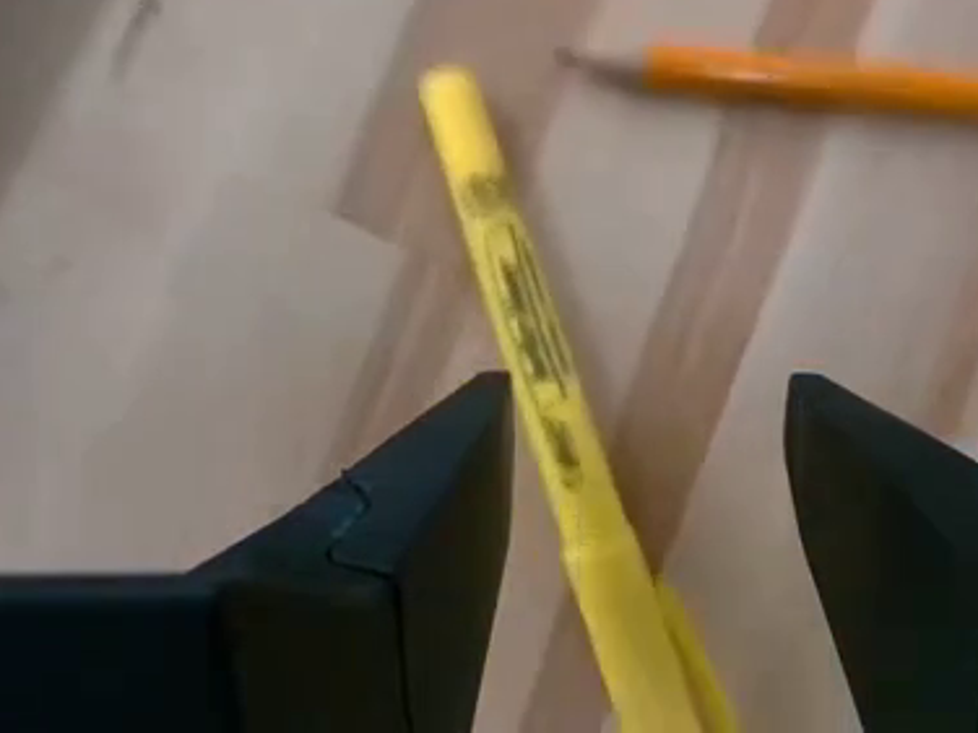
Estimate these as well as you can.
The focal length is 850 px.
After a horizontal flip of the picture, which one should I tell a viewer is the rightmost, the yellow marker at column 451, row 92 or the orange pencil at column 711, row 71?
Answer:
the yellow marker
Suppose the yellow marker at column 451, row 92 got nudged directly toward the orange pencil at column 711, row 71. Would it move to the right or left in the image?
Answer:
right
